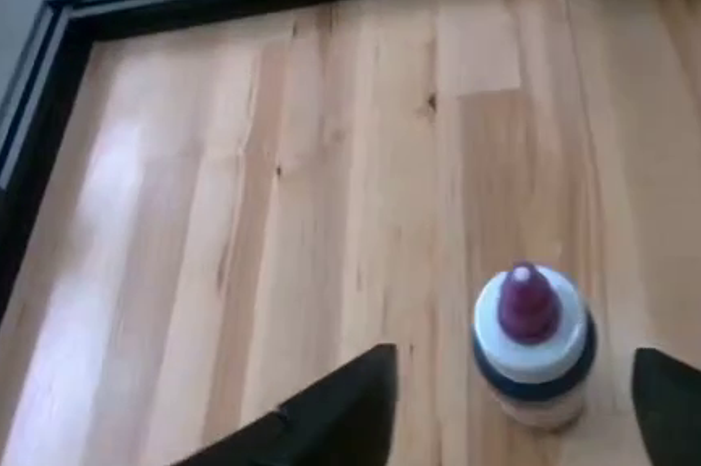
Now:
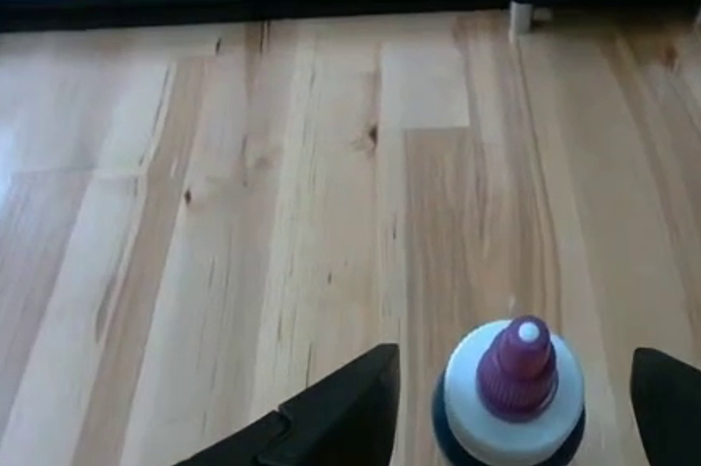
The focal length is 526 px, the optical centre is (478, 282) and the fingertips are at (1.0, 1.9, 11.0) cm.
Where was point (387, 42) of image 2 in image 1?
[442, 11]
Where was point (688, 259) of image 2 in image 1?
out of view
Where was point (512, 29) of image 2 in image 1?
out of view
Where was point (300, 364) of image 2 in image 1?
[377, 306]
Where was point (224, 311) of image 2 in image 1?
[314, 266]
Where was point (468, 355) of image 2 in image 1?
[490, 296]
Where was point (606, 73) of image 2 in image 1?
[655, 19]
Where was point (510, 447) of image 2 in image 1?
[530, 365]
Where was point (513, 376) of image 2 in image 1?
[520, 310]
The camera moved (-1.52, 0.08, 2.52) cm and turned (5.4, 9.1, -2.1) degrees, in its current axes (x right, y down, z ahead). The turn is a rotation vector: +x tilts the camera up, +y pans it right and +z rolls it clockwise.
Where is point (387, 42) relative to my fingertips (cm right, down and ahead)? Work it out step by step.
Same point in image 1: (442, 11)
Lens distortion: small
With the camera's turn undone = (442, 11) rotated by (-5.4, -9.1, 2.1) degrees = (369, 63)
Shift in y = 63 - 42 = 21 px
Pixels from centre = 63 - 282 = -219 px
Depth = (focal length * move down - pixels from centre * move ahead) / shift = (526 * 0.08 - (-219) * 2.52) / 21 = (42.08 - (-551.88)) / 21 = 593.96 / 21 = 28.3 cm
Right of the camera = (x - centre x) * depth / focal length = (387 - 478) * 28.3 / 526 = -4.9 cm
Down from the camera = (y - centre y) * depth / focal length = (42 - 282) * 28.3 / 526 = -12.9 cm
Offset = (right, down, depth) - fingertips = (-4.9, -12.9, 28.3) - (1.0, 1.9, 11.0) = (-5.9, -14.8, 17.3) cm
Would closing now pinch that exact spot? no
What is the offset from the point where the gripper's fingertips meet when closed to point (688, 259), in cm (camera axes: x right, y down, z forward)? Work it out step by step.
Same point in image 1: out of view, so can't triangulate
Estimated depth: about 22.2 cm
Right of the camera = (x - centre x) * depth / focal length = (688 - 478) * 22.2 / 526 = 8.9 cm
Down from the camera = (y - centre y) * depth / focal length = (259 - 282) * 22.2 / 526 = -1.0 cm
Offset = (right, down, depth) - fingertips = (8.9, -1.0, 22.2) - (1.0, 1.9, 11.0) = (7.9, -2.9, 11.2) cm
Would closing now pinch that exact spot? no
